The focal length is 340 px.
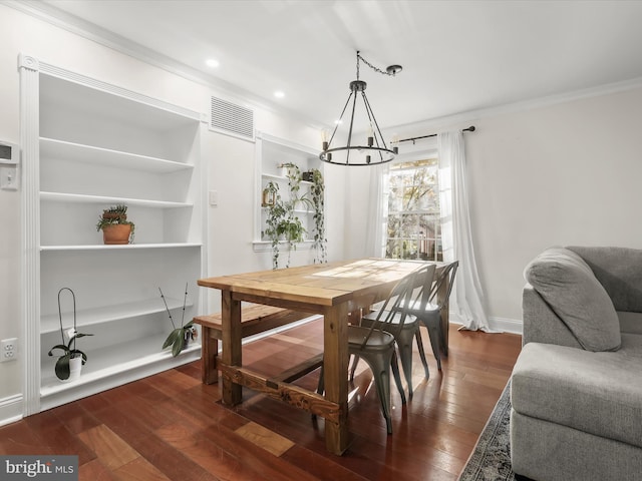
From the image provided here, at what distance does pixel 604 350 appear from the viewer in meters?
1.63

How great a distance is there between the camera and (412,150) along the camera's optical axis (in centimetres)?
454

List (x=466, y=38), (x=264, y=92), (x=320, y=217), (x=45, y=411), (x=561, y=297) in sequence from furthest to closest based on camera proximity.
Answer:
(x=320, y=217)
(x=264, y=92)
(x=466, y=38)
(x=45, y=411)
(x=561, y=297)

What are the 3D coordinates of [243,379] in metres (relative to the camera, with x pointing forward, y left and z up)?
(2.09, 0.48, -0.86)

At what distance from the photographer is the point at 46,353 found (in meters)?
2.56

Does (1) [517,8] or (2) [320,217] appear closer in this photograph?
(1) [517,8]

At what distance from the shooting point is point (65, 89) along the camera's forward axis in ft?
7.87

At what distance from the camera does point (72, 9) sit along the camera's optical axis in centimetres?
222

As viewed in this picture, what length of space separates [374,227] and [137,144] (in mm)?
3027

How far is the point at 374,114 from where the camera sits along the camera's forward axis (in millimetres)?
4141

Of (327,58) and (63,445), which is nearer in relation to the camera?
(63,445)

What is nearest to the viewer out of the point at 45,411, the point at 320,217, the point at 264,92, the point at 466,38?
the point at 45,411

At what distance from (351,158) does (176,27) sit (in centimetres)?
316

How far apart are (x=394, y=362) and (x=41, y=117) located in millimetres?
3092

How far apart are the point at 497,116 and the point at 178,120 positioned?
345 cm

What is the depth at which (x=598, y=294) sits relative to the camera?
67.2 inches

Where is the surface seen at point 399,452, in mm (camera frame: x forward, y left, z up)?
(1707, -397, -1068)

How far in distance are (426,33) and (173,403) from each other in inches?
123

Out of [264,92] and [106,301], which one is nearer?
[106,301]

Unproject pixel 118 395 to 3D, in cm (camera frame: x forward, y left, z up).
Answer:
(234, 139, -107)

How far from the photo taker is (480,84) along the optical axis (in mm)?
3340

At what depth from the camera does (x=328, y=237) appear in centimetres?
472

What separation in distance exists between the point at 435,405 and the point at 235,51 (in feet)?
9.87
